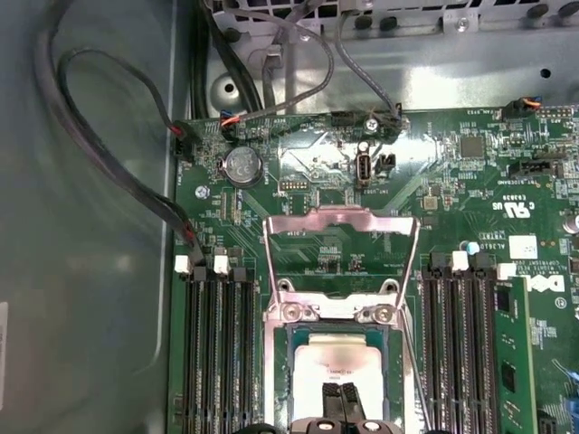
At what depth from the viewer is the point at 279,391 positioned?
0.184 metres

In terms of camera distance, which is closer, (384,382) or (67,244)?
(67,244)

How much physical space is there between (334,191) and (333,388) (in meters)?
0.099

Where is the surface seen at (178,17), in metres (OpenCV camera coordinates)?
(-0.068, -0.124, 0.216)

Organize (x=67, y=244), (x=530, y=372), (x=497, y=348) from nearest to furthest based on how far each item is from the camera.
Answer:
(x=67, y=244), (x=530, y=372), (x=497, y=348)

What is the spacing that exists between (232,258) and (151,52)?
0.380 ft

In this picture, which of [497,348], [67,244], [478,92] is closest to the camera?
[67,244]

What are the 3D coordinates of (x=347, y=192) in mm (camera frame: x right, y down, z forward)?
(31, -16, 194)

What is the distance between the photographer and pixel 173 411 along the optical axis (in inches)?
7.43

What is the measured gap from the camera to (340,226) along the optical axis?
0.609 ft

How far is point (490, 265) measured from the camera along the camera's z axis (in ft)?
0.540

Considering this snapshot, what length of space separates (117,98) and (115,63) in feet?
0.048

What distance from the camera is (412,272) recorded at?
0.184 metres

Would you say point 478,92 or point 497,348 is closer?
point 497,348

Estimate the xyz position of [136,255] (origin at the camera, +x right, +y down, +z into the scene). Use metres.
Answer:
(-0.073, 0.016, 0.169)

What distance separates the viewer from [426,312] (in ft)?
0.588

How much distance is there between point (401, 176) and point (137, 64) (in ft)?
0.473

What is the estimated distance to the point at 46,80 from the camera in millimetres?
106

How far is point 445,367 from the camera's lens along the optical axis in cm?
17.5

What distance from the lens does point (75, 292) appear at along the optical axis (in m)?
0.127

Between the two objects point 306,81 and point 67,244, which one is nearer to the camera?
point 67,244

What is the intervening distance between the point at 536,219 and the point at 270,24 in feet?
0.610

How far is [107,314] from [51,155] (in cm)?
6.6
